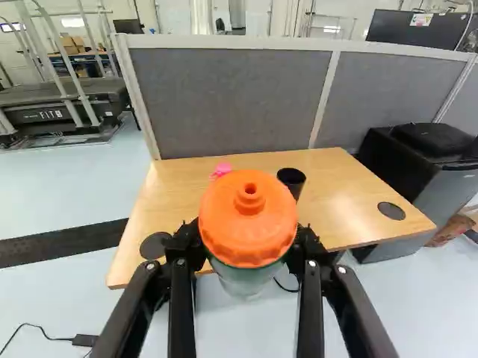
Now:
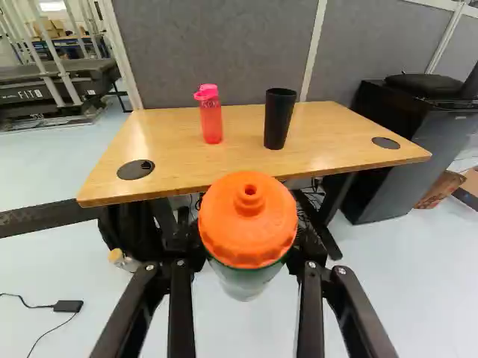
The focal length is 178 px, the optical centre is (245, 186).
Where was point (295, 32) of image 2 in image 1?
[305, 90]
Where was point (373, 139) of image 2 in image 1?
[379, 205]
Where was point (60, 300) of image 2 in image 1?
[78, 334]
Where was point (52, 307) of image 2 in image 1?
[71, 341]
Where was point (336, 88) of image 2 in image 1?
[344, 134]
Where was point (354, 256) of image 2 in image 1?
hidden
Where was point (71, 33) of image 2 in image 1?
[90, 49]
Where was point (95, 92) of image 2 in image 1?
[112, 114]
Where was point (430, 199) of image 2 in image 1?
[439, 239]
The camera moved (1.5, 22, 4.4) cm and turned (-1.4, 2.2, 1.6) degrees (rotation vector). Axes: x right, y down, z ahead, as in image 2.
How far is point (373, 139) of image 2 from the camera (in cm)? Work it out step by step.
In image 1: (379, 205)
Lens distortion: small
Corrected for the turn = (379, 205) rotated by (1.4, -2.2, -1.6) degrees = (369, 197)
Shift in y = 197 - 139 = 58 px
Pixels from centre = 197 - 186 = 11 px
Depth = (focal length · move down - pixels from centre · move ahead) / shift = (178 · 22 - 11 · 4.4) / 58 = (3916 - 48.4) / 58 = 3867.6 / 58 = 66.7 cm
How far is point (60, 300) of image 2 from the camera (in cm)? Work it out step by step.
In image 1: (78, 334)
Lens distortion: too large to triangulate
Estimated depth ≈ 81.4 cm
